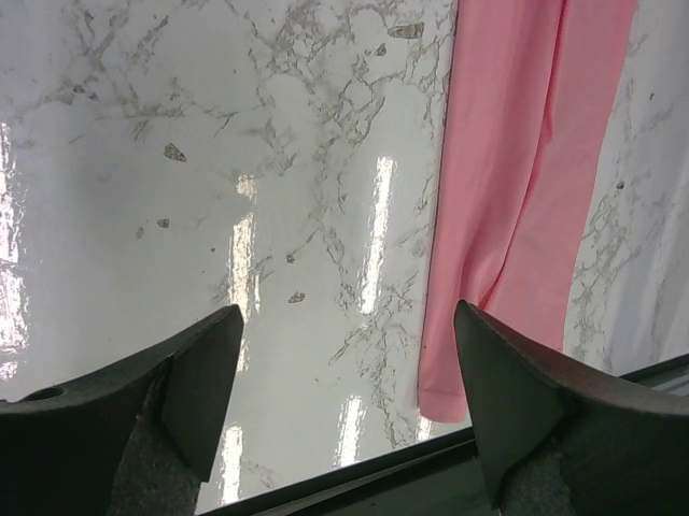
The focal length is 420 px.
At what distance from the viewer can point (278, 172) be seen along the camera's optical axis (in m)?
0.225

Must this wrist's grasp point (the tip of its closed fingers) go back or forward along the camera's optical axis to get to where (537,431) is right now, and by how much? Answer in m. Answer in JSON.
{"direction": "back", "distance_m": 0.067}

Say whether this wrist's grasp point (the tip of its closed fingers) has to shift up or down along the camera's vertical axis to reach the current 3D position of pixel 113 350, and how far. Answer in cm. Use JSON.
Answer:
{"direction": "down", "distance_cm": 2.6}

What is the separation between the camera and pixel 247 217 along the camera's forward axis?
0.223 meters

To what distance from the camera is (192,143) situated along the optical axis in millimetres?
200

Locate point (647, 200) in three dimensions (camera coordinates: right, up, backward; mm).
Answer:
(309, 62, -434)

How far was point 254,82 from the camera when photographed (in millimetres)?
206

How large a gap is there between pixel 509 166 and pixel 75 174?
0.259 m

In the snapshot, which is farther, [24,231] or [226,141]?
[226,141]

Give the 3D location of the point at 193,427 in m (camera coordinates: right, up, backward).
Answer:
(-0.038, -0.041, -0.102)

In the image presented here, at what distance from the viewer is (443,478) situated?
37.9 cm

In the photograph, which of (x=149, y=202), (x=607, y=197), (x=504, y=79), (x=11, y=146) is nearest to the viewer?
(x=11, y=146)

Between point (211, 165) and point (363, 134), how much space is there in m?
0.089

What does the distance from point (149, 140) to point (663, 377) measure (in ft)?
2.335

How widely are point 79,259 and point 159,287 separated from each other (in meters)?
0.037

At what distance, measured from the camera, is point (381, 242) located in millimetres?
273

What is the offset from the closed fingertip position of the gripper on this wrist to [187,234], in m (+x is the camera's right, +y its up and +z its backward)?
(-0.079, 0.031, -0.061)

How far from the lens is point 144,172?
193 mm

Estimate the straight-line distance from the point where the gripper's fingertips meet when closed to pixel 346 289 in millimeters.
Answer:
120

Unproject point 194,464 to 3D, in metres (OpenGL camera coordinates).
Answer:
(-0.038, -0.050, -0.103)

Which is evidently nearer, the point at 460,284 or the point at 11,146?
the point at 11,146

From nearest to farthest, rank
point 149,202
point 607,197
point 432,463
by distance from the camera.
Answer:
point 149,202 → point 432,463 → point 607,197

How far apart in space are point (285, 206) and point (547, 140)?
22.1 cm

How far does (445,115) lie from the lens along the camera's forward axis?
273mm

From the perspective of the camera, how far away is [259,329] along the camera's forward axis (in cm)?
24.6

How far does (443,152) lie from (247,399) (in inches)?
7.90
